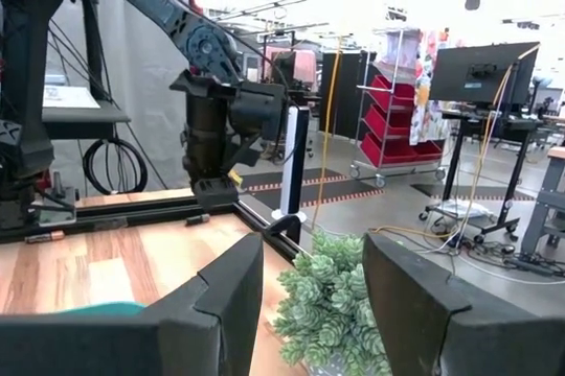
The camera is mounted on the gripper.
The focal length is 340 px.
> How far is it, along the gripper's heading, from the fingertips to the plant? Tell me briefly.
Around 4.3 inches to go.
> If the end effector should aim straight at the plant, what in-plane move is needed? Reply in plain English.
1.0 inches right and 5.2 inches down in the end effector's frame.
